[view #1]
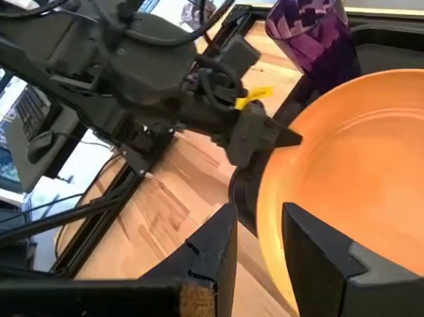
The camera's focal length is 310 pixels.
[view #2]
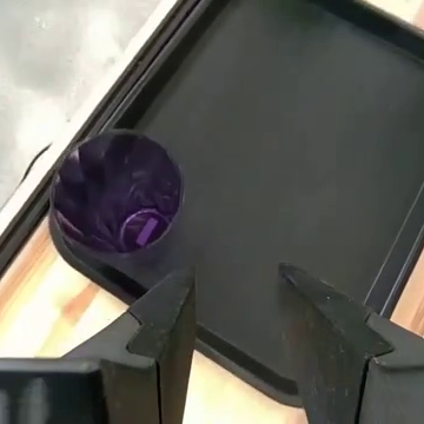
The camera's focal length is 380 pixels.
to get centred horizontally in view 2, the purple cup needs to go right.
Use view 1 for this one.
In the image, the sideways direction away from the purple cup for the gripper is left.
